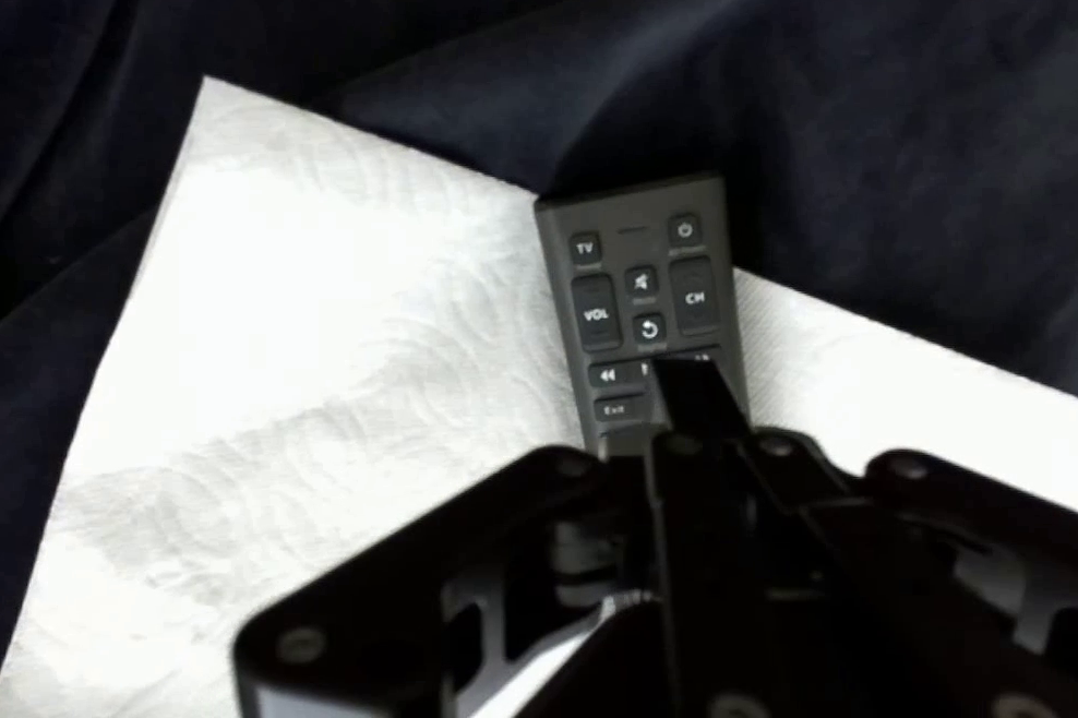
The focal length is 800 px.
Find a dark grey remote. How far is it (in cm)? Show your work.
Position in the image: (637, 250)
Endpoints: (560, 326), (735, 297)
Size in the image = √((735 - 560)² + (326 - 297)²) = 177 px
Real size ≈ 4.5 cm
Distance = focal length × real size / size in the image = 800 × 4.5 / 177 = 20.3 cm
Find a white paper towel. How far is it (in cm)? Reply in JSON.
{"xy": [332, 372], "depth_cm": 21.5}
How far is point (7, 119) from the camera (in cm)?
20.2
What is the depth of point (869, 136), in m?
0.22
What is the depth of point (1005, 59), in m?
0.22
